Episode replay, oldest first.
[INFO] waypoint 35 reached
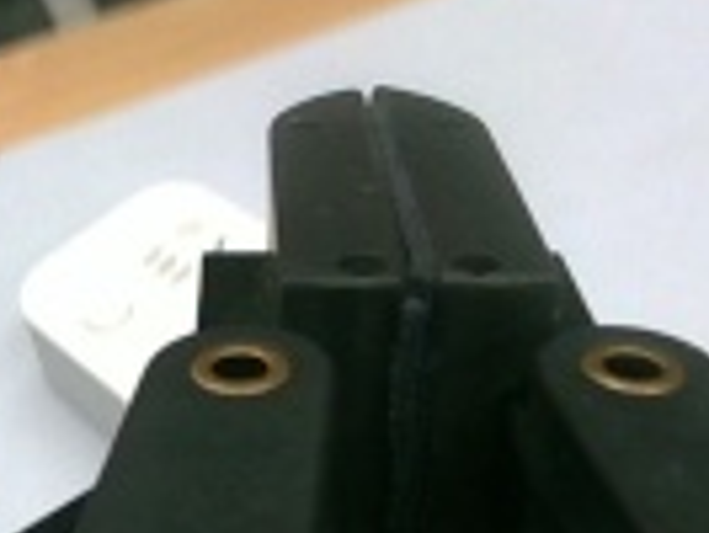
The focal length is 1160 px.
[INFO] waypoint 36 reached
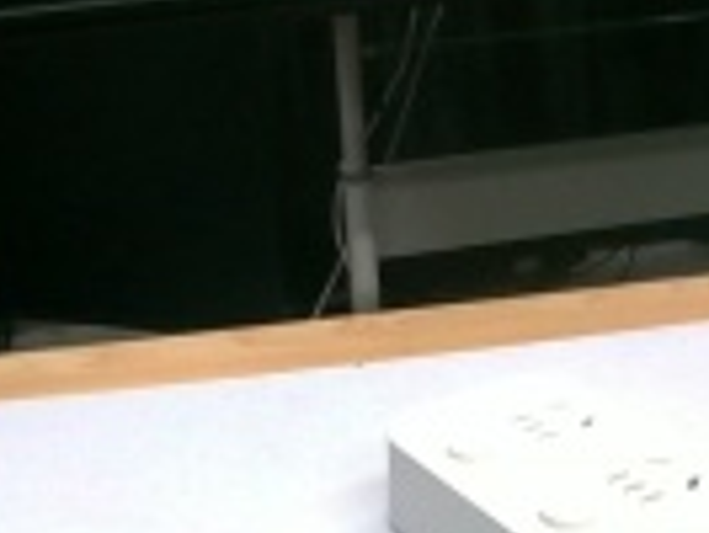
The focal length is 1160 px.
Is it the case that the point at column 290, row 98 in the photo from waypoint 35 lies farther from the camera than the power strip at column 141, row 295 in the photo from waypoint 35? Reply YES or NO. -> YES.
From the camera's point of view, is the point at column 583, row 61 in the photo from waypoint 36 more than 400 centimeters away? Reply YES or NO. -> NO.
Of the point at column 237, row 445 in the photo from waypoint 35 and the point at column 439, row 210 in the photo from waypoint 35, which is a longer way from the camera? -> The point at column 439, row 210 in the photo from waypoint 35.
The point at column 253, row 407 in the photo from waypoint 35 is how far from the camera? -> 7.2 centimeters.
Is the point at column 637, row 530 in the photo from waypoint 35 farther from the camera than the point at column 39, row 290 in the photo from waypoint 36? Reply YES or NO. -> NO.
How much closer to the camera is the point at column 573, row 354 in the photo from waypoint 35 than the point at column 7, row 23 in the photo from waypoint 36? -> 100.2 centimeters.
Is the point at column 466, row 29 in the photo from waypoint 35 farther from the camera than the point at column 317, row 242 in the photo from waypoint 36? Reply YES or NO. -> NO.
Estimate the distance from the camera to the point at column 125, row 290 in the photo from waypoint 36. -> 222.4 centimeters.
